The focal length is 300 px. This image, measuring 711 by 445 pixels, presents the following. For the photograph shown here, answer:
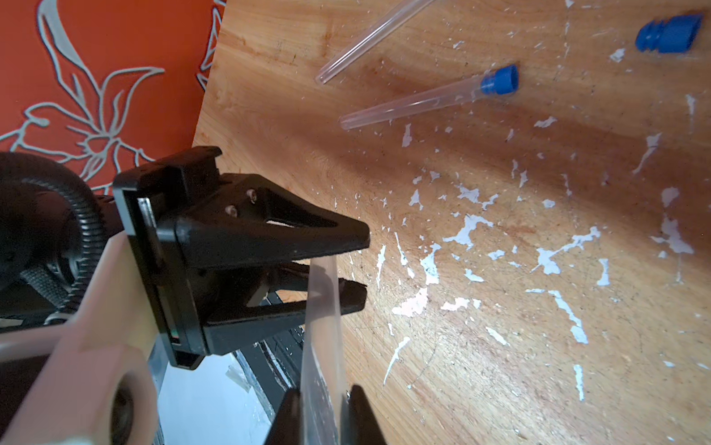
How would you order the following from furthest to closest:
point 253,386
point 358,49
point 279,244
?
point 253,386
point 358,49
point 279,244

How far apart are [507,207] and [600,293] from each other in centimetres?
6.9

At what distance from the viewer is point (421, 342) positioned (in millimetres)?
255

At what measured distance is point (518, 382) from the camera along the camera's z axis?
21.0 centimetres

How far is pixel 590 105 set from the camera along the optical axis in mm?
199

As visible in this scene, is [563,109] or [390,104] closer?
[563,109]

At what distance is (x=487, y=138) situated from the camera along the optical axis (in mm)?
236

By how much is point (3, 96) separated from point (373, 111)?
1.948 feet

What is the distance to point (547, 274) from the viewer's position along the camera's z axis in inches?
8.08

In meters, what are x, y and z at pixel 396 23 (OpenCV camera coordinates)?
(0.037, -0.175, 0.296)

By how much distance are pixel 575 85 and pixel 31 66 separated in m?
0.704

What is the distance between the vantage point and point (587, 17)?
0.204 meters

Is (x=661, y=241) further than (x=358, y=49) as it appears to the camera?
No

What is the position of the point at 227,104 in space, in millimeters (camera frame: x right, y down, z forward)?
(-226, -193, 513)

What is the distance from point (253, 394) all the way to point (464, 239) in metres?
0.346

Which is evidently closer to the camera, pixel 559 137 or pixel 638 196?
pixel 638 196

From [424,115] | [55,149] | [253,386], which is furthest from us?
[55,149]

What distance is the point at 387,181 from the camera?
0.288m

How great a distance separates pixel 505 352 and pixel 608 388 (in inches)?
2.03

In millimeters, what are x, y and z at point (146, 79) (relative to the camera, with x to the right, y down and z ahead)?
(-398, -252, 539)

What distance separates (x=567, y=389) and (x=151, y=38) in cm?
72.0

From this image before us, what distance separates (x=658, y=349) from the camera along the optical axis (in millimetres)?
173

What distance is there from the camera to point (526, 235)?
0.214 meters
